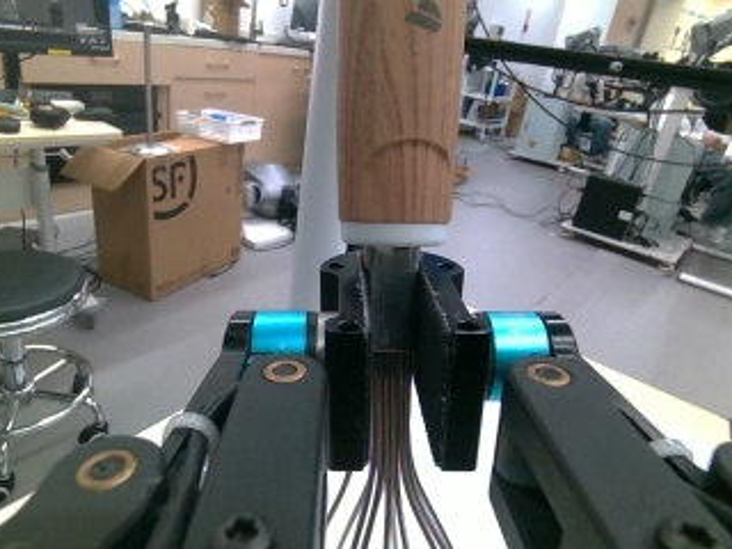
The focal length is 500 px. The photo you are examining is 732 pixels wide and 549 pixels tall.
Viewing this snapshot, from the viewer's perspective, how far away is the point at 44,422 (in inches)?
41.05

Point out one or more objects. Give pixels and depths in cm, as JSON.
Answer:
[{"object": "wooden handle", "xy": [396, 108], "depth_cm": 8.8}]

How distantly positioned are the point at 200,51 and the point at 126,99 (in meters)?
0.503

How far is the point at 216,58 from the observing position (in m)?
2.719

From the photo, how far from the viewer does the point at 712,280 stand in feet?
9.384

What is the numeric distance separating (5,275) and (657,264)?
10.333ft

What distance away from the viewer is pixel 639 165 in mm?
3189

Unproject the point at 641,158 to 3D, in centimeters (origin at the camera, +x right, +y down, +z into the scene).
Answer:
(163.7, -68.8, 302.4)

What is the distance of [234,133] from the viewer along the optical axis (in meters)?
1.891

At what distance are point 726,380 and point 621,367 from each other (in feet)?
1.321

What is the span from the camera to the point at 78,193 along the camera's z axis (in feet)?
7.915

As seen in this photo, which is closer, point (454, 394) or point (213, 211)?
point (454, 394)

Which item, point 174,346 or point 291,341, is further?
point 174,346

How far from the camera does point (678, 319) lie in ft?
7.642

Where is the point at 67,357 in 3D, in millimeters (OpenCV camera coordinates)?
(-773, 216, 1243)

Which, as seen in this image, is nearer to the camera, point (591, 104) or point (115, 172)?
point (115, 172)

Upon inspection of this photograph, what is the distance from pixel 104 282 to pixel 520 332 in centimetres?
206.2

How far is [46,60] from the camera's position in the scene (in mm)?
2055
